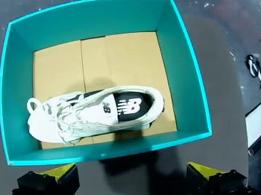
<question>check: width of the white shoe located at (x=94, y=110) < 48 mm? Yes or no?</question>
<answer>No</answer>
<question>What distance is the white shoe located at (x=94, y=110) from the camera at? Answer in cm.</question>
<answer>About 26.2 cm.</answer>
